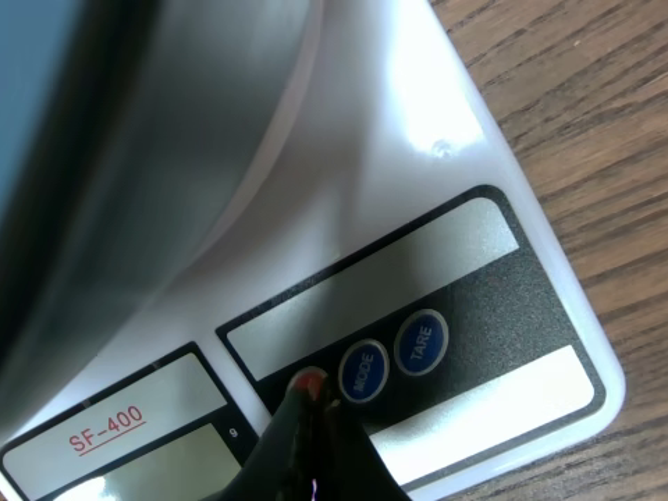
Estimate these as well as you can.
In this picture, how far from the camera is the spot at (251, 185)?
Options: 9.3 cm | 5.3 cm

9.3 cm

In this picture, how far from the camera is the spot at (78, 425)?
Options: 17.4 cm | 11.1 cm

11.1 cm

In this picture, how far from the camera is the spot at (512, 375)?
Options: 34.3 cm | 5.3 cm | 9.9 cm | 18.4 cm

9.9 cm

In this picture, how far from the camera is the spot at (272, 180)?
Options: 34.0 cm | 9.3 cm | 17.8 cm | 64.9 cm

9.3 cm

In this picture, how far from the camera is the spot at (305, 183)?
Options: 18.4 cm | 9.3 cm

9.3 cm

